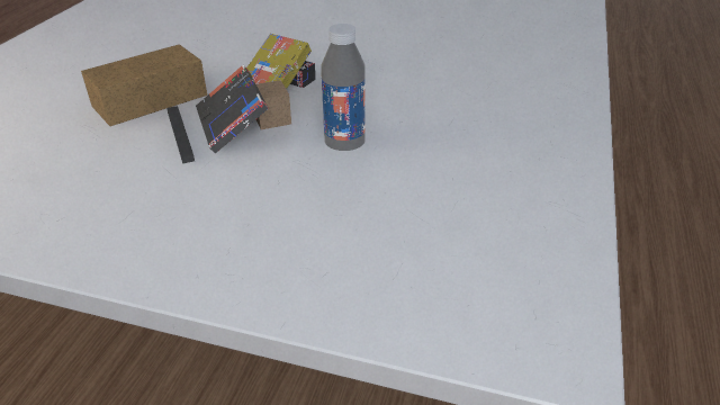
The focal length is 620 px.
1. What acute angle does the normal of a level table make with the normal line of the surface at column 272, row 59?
27 deg.
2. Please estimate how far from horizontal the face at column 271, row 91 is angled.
2 deg.
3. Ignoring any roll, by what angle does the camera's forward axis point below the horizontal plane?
37 deg.
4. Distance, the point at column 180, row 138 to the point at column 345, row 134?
8 inches.
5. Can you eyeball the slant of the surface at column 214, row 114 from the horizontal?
34 deg.
